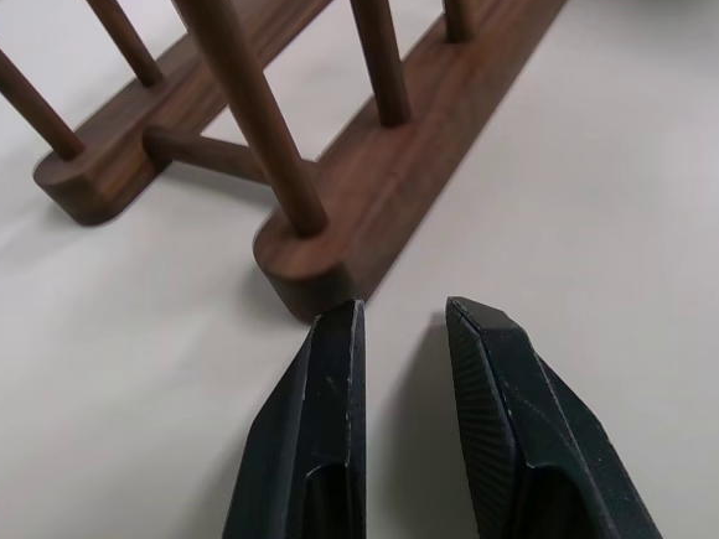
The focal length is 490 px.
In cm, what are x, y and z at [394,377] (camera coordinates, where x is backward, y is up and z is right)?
(-10.0, -2.2, 0.7)

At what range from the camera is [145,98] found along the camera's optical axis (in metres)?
0.172

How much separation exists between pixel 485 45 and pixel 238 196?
0.084 metres

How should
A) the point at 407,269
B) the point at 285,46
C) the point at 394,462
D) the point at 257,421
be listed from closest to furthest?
the point at 257,421
the point at 394,462
the point at 407,269
the point at 285,46

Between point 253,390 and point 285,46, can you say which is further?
point 285,46

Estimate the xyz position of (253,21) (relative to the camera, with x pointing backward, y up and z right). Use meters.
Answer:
(-0.196, 0.100, -0.043)

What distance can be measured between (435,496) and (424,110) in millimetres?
89

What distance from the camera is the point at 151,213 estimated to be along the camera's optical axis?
0.516ft

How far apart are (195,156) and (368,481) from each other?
0.114m

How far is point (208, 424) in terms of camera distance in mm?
103

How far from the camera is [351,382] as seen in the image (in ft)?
0.230

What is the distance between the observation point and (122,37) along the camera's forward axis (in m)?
0.162

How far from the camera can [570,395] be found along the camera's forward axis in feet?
0.226

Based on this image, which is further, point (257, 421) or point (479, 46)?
point (479, 46)

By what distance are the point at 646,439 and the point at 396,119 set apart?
0.086 metres

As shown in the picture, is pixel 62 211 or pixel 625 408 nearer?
pixel 625 408

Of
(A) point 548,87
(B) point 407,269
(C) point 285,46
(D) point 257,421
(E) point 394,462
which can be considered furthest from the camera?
(C) point 285,46

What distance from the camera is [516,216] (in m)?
0.117

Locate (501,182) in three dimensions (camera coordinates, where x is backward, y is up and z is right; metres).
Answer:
(-0.125, 0.022, 0.036)

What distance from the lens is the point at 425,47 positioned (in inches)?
5.53

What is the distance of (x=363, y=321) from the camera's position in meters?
0.100

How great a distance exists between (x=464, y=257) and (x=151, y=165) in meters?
0.117

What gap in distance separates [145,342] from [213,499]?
1.80 inches
